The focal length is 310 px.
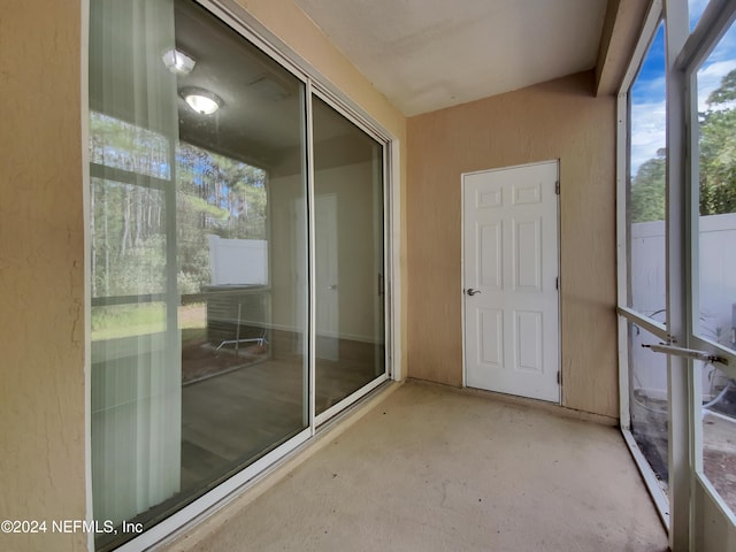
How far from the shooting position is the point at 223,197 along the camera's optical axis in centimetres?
152

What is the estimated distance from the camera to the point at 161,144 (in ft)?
4.21

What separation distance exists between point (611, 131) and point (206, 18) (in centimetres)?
276

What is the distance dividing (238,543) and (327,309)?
1.40 meters

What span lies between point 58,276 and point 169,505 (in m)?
1.08

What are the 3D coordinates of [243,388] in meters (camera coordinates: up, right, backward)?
(-0.60, -0.67, -1.67)

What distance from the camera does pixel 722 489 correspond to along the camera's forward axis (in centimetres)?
112

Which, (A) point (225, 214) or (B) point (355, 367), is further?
(B) point (355, 367)

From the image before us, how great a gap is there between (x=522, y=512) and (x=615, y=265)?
6.09 feet

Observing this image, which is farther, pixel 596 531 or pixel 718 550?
pixel 596 531

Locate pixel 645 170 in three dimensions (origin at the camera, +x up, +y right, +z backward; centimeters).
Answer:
(67, 178, -198)

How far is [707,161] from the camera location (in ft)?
3.83

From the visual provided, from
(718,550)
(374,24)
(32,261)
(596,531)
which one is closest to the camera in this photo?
(32,261)

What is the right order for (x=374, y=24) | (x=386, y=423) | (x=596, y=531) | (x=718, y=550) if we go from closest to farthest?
(x=718, y=550) → (x=596, y=531) → (x=374, y=24) → (x=386, y=423)

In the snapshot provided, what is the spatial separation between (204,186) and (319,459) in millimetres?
1676

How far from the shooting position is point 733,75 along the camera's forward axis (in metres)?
1.02

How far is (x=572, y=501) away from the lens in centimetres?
155

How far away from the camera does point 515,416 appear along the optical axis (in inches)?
96.5

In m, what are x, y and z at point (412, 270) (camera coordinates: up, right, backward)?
(0.05, 0.46, -3.19)

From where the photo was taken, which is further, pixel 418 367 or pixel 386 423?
pixel 418 367

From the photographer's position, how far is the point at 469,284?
2893mm

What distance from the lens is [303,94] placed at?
205cm

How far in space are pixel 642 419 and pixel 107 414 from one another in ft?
9.94
